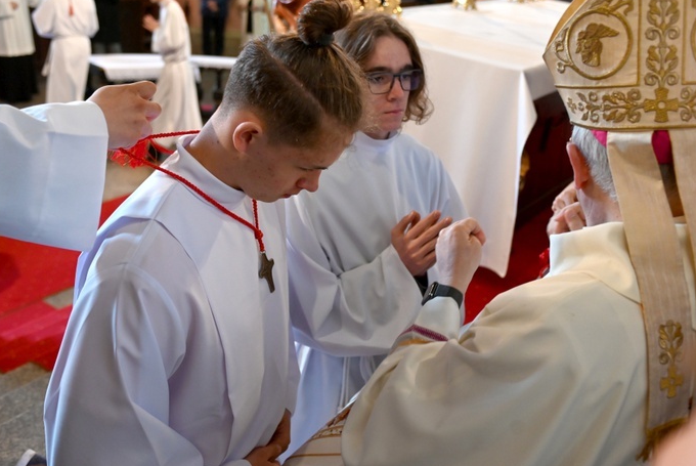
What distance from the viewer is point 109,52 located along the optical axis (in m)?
9.75

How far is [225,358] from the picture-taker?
1.55m

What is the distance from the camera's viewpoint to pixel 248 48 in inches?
61.4

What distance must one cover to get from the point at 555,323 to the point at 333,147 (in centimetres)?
59

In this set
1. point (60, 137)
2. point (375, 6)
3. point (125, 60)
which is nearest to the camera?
point (60, 137)

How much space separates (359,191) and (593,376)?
3.88 ft

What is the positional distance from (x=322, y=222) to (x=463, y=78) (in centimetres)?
222

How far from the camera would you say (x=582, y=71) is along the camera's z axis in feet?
5.02

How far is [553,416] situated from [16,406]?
256 centimetres

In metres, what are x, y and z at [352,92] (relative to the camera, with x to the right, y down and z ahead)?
(0.01, -0.30, 1.56)

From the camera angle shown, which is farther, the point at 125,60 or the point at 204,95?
the point at 204,95

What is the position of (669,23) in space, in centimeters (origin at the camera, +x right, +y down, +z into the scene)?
(65, -42, 147)

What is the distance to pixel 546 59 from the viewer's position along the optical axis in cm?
161

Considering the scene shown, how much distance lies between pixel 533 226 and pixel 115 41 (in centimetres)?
668

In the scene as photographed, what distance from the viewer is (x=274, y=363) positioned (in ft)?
5.86

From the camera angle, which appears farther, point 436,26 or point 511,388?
point 436,26

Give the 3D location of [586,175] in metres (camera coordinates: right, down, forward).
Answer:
(0.50, -0.12, 1.54)

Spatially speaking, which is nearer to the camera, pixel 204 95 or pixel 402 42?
pixel 402 42

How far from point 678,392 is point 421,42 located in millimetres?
3361

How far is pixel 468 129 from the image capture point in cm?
425

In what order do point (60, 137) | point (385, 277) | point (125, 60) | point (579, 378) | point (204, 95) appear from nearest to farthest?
point (579, 378)
point (60, 137)
point (385, 277)
point (125, 60)
point (204, 95)

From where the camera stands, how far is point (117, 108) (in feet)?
5.21

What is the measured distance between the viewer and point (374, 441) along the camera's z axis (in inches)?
56.0
